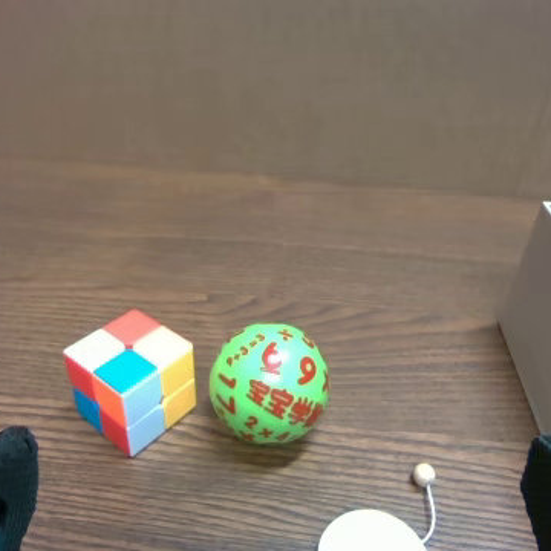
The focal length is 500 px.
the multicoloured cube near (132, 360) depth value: 26.1 centimetres
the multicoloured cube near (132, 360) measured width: 7.0 centimetres
